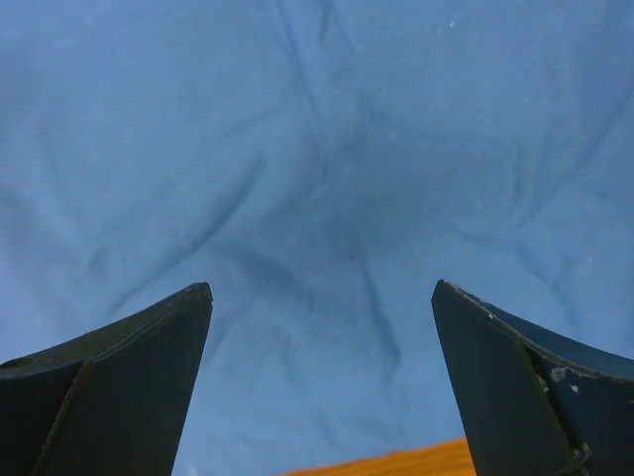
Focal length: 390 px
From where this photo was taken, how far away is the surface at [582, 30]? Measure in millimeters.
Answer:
182 mm
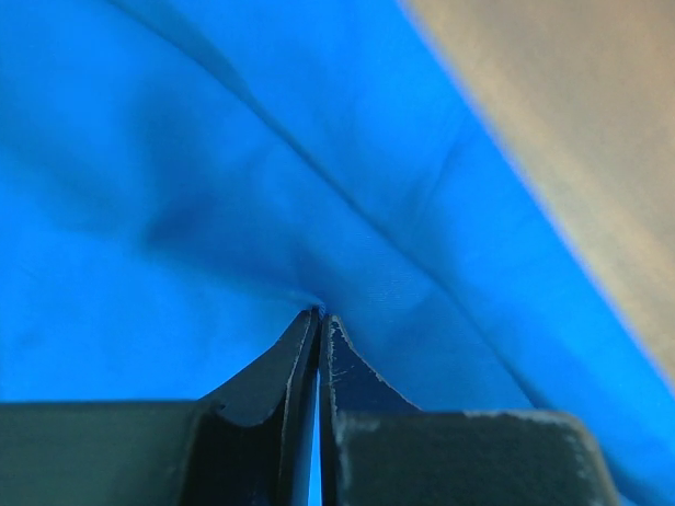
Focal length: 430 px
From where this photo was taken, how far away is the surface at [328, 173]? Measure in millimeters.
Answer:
157 mm
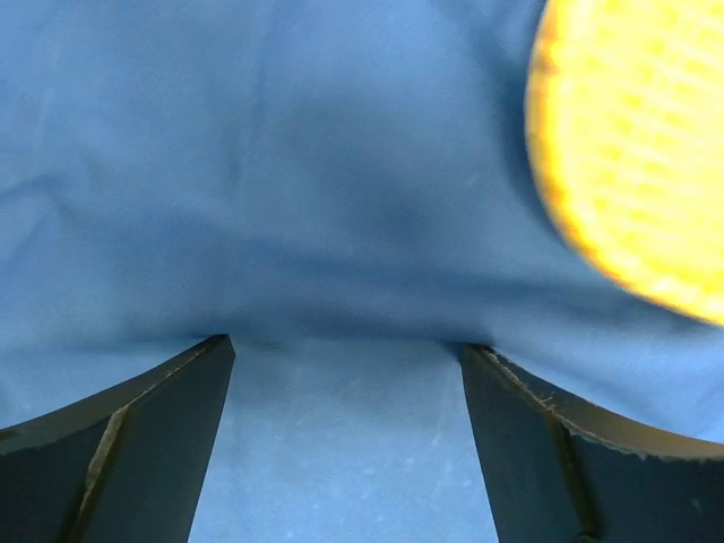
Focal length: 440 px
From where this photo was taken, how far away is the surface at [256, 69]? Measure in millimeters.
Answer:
119 mm
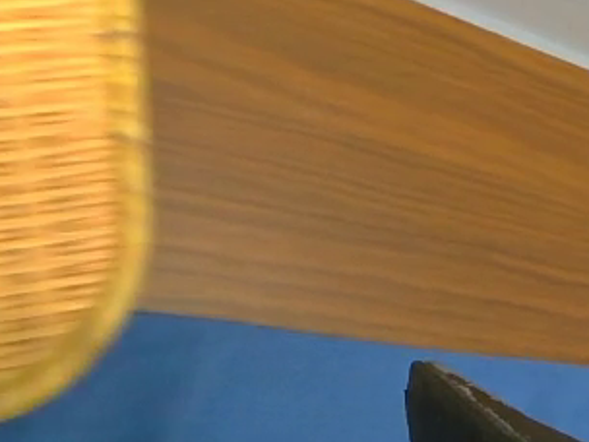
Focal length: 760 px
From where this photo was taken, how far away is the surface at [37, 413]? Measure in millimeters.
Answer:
219 mm
